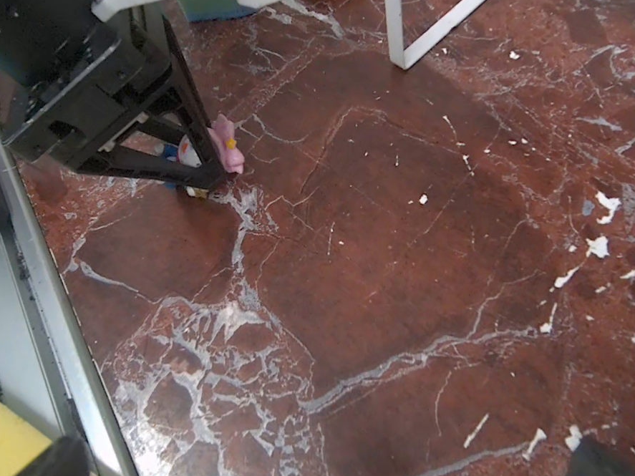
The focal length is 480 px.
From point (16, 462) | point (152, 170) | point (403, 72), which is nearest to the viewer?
point (16, 462)

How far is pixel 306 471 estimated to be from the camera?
0.684ft

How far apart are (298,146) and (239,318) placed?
4.08 inches

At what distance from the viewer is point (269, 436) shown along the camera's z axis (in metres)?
0.22

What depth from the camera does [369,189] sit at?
0.27 meters

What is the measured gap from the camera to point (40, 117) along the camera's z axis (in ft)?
0.60

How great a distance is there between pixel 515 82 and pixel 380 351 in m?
0.17

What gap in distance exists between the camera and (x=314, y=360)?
22.9 cm

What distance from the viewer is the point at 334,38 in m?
0.33

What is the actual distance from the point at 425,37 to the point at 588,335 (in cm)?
19.6

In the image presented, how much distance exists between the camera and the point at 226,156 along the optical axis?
27.4 cm

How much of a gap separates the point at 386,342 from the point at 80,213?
0.20 metres

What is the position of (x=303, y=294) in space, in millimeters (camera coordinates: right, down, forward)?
(-7, 25, 245)

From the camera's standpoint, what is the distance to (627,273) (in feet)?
0.72

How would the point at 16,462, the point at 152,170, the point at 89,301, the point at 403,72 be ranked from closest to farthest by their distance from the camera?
1. the point at 16,462
2. the point at 152,170
3. the point at 89,301
4. the point at 403,72

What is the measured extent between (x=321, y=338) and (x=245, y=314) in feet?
0.13

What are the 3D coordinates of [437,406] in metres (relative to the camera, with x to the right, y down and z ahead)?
(0.050, 0.065, 0.209)

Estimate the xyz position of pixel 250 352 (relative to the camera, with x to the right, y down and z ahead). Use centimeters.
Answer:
(-3.2, 5.0, 23.6)

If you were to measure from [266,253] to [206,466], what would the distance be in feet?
0.31

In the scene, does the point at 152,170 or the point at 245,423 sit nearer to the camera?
the point at 245,423

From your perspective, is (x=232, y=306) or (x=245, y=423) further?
(x=232, y=306)

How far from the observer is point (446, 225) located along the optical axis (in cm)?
24.7

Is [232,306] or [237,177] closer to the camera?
[232,306]
